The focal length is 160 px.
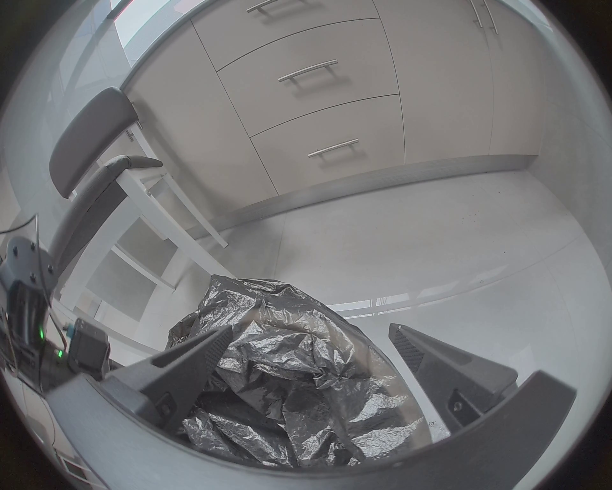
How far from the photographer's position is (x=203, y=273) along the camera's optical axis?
0.616 m

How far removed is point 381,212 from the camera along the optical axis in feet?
1.684

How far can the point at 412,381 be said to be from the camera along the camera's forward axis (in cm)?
21.5

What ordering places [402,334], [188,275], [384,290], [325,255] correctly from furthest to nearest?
[188,275] → [325,255] → [384,290] → [402,334]

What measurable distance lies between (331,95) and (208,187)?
0.524m

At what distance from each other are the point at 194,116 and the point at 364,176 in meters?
0.608

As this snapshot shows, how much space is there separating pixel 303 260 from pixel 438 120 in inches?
23.68

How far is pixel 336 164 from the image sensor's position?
49.0cm

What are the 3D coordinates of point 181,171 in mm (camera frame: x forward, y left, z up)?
(502, 477, 280)

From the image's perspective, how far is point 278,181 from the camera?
54.6cm

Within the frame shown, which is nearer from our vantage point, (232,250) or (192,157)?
(192,157)

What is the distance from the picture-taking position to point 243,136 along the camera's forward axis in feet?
1.404

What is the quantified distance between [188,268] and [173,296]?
0.153 metres

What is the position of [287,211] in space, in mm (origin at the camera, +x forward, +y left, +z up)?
(707, 86, 146)

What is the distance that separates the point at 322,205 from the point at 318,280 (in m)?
0.336

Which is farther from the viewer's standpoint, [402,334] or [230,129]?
[230,129]

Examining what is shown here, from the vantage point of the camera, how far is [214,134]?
41.6 centimetres

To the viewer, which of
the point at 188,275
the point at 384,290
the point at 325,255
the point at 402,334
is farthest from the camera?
the point at 188,275

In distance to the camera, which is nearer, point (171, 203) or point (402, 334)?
point (402, 334)

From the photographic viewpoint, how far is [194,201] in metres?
0.603

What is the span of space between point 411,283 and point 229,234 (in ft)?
2.491

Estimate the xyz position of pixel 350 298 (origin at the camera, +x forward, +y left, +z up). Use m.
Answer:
(0.365, -0.102, -0.122)

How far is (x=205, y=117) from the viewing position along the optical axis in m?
0.372
